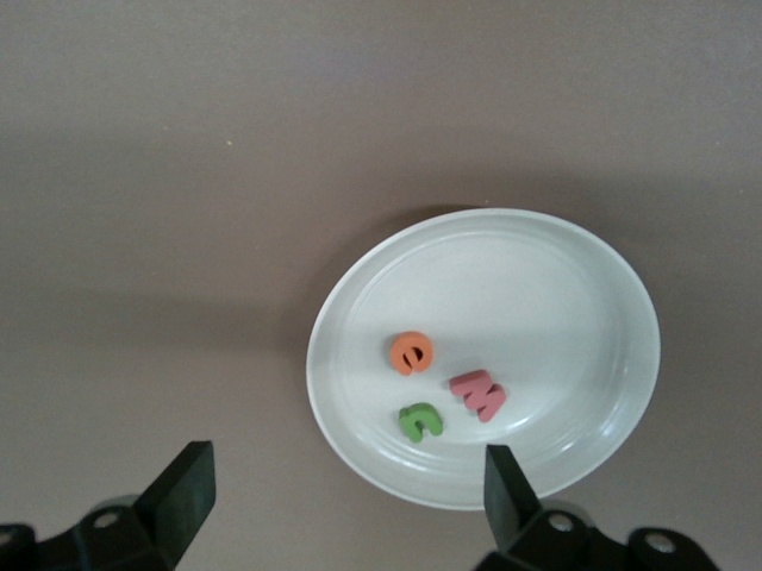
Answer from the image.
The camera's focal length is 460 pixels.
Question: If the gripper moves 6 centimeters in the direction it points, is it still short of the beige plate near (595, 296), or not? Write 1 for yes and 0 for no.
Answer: 1

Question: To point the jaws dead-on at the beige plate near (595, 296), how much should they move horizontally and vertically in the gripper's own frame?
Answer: Right: 13.0 centimeters, then up: 4.3 centimeters.

